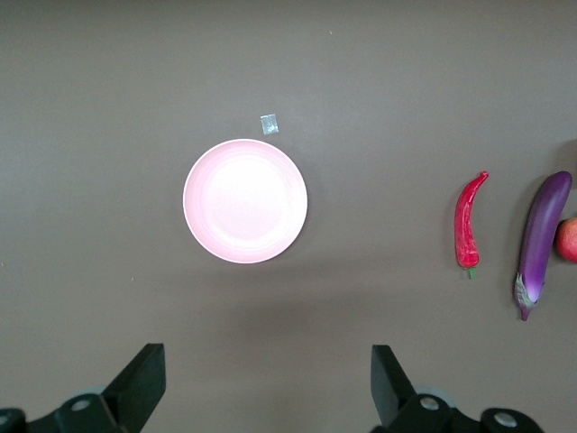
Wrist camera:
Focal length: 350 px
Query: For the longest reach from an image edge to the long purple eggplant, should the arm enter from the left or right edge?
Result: left
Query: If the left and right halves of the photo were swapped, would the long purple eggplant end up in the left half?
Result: yes
